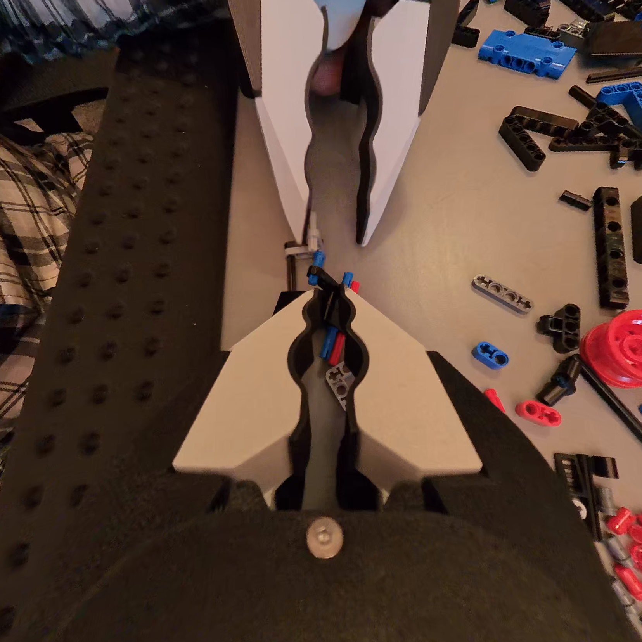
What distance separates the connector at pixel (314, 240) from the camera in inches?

6.6 inches

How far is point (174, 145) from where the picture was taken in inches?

8.1 inches

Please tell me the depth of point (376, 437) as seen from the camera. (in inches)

2.7 inches

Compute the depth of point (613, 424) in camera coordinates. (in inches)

5.3 inches

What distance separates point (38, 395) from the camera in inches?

6.3 inches

